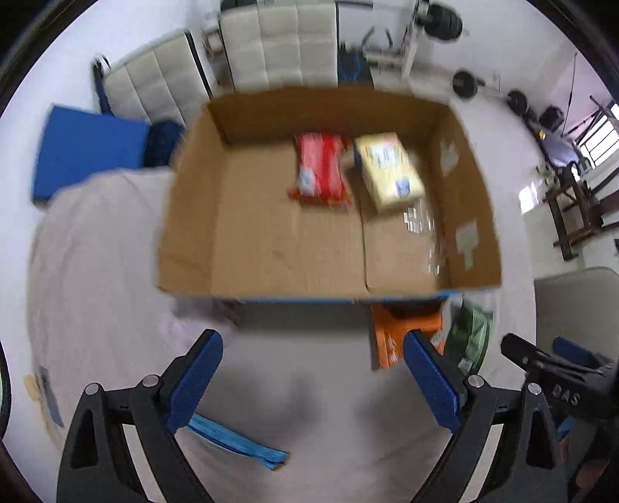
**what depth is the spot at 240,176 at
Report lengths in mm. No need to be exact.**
301

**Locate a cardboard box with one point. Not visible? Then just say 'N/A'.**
270,247

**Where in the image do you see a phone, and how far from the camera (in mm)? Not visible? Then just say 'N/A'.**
N/A

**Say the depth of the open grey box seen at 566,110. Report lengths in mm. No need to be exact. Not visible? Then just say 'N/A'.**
N/A

